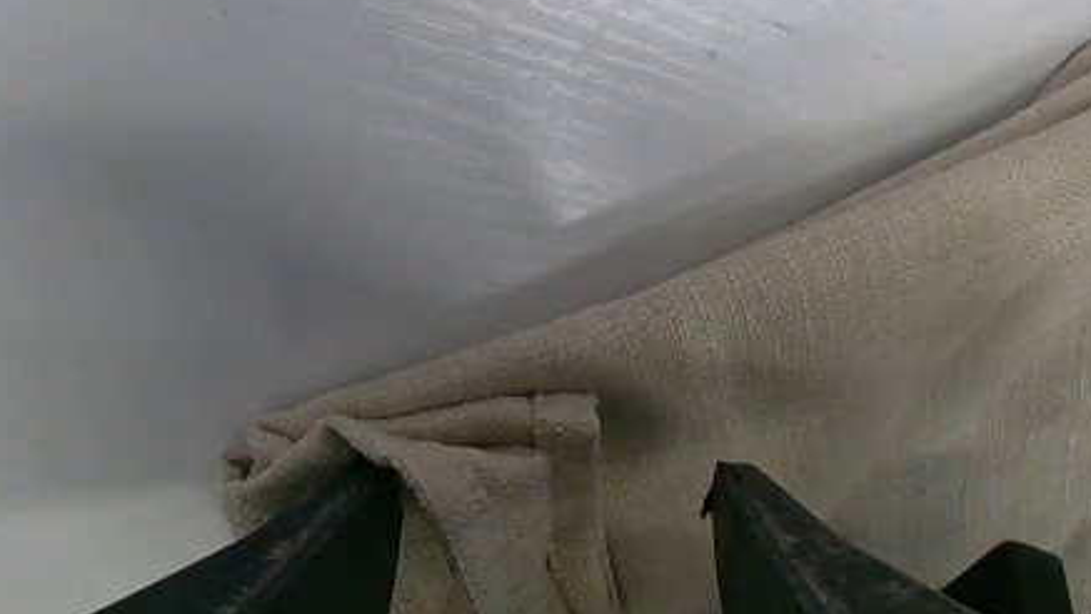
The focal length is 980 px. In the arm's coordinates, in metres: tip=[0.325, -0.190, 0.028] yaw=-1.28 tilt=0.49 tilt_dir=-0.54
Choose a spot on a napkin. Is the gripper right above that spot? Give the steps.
Napkin: at (912, 335)
Spot straight below the gripper: (544, 459)
Error right in the picture ≈ 0.071 m
Error up in the picture ≈ 0.005 m
Picture right, in the arm's axes = (cos(yaw), sin(yaw)) = (cos(-1.28), sin(-1.28)) = (0.287, -0.958)
Picture up, in the arm's axes = (-sin(yaw), cos(yaw)) = (0.958, 0.287)
Move = error right × picture right + error up × picture up = 0.071 × (0.287, -0.958) + 0.005 × (0.958, 0.287) = (0.025, -0.067) m
Goal = tip + move = (0.325, -0.190) + (0.025, -0.067) = (0.350, -0.257) m
Distance to move = √(0.025² + (-0.067)²) = 0.072 m
Lined up (within 0.02 m)? 0.072 ≥ 0.02, so no
